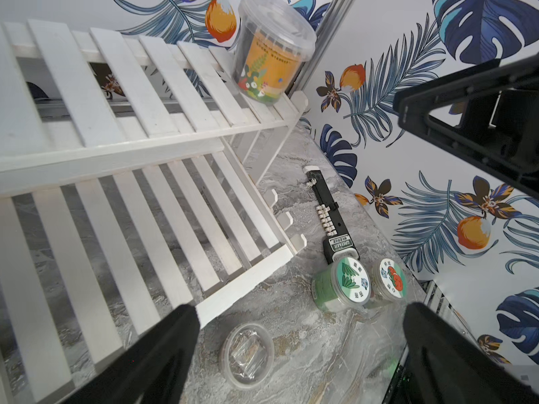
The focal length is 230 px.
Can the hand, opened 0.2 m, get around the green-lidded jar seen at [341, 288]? Yes
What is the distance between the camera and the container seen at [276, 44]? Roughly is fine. 0.18 m
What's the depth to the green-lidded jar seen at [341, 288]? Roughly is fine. 0.40 m
